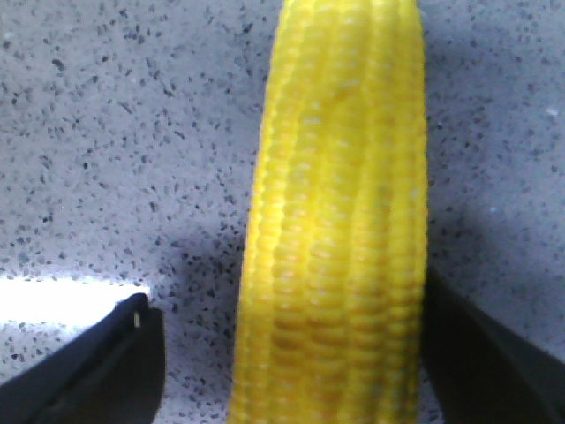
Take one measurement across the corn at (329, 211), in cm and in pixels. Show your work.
Physical span ≈ 4.4 cm
Edge pixels: (252, 207), (425, 218)
Span in the image = sqrt((425 - 252)^2 + (218 - 207)^2) = 173 px
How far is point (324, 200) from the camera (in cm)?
10.1
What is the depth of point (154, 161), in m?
0.143
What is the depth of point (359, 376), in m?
0.097
